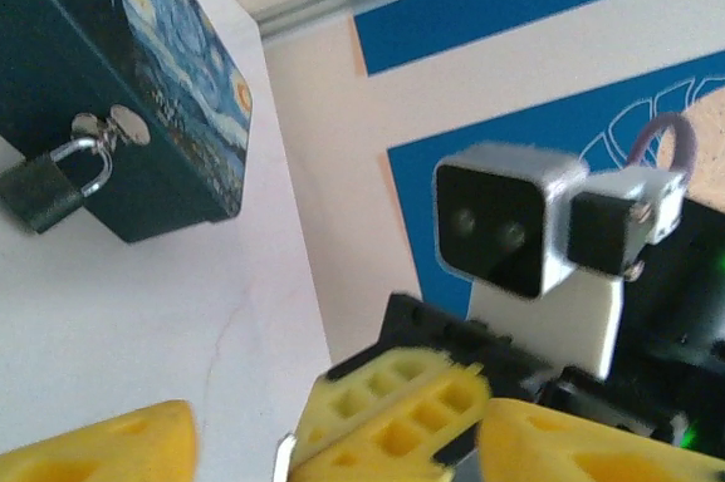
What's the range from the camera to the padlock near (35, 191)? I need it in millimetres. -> 225mm
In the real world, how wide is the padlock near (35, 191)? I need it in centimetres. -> 3.0cm
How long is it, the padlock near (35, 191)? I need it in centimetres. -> 5.0cm
